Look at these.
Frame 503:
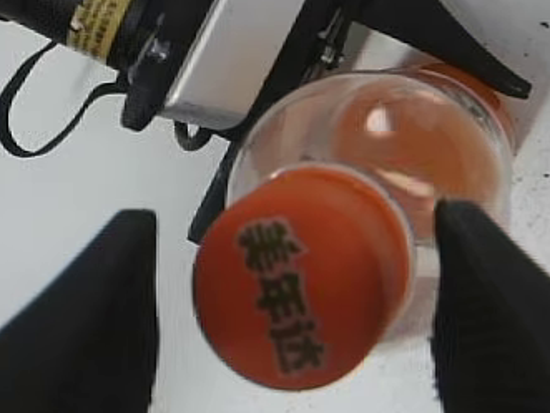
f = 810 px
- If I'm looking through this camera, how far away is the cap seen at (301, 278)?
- 11 centimetres
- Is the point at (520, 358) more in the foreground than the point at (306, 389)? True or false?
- true
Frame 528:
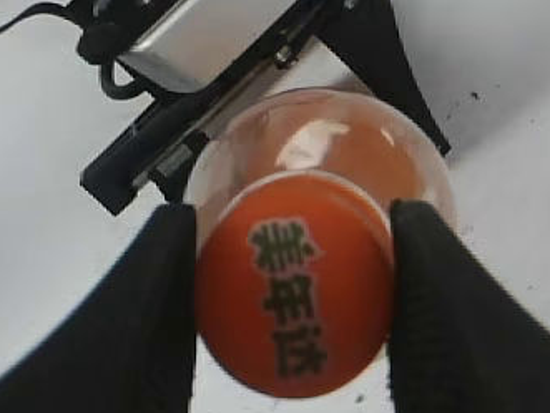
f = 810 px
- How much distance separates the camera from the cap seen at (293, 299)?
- 11 centimetres
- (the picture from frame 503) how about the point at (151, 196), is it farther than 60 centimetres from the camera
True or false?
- false
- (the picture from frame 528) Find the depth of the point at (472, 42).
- 34 centimetres
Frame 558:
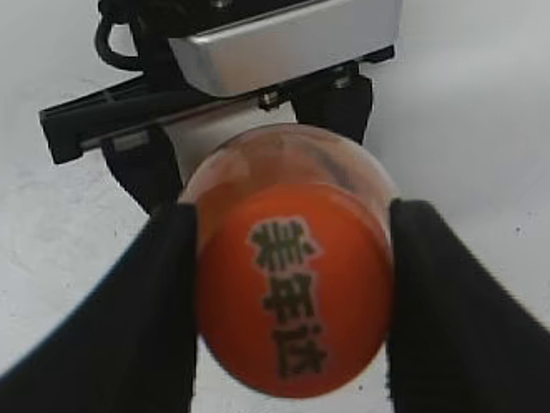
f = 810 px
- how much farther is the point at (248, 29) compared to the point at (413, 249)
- 13 centimetres
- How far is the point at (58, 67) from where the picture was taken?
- 38 centimetres
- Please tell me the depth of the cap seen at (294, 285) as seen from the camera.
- 11 centimetres
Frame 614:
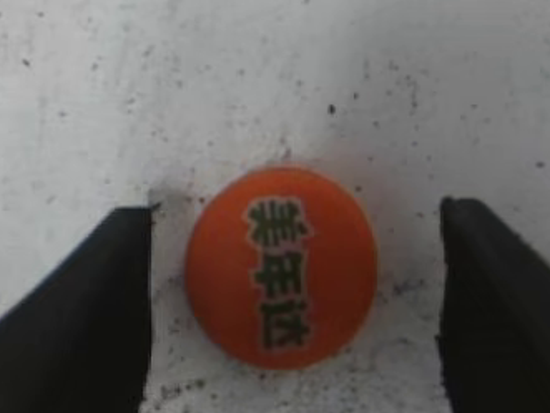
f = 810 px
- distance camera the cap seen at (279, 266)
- 12 centimetres
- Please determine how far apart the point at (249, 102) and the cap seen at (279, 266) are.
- 3 centimetres
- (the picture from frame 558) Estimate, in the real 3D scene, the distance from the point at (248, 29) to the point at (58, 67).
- 17 centimetres
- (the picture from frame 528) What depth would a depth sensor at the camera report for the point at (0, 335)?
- 39 centimetres
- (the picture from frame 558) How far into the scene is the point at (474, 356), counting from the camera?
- 8 centimetres
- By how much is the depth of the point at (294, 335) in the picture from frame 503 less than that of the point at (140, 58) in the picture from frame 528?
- 10 centimetres
